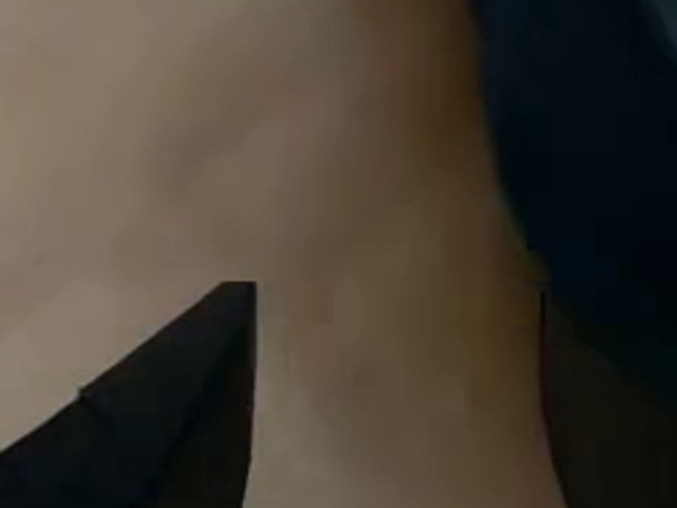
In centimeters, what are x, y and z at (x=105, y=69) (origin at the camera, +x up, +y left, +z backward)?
(5.2, 6.6, -24.5)

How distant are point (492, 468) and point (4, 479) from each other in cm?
16.6

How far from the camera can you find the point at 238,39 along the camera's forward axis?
0.266 metres

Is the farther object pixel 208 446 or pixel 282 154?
pixel 282 154

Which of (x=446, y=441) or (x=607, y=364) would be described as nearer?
(x=607, y=364)

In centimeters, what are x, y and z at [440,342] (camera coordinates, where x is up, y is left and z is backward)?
(-2.2, -2.5, -22.7)

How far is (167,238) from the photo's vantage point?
0.220 metres

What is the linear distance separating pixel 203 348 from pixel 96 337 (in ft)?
0.405

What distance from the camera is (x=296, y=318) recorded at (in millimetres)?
219

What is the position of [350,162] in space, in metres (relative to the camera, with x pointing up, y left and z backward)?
(0.026, -0.003, -0.251)

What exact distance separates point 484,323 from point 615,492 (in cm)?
14.8

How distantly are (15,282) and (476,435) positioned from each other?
114mm

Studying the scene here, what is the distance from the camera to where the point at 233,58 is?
0.261 meters

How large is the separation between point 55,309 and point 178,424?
14.2 cm

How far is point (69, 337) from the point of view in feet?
0.650

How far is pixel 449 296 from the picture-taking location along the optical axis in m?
0.236

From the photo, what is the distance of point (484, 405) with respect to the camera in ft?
0.725

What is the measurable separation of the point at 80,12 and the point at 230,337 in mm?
193

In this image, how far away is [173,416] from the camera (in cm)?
7.0

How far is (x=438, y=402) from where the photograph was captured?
21.8cm
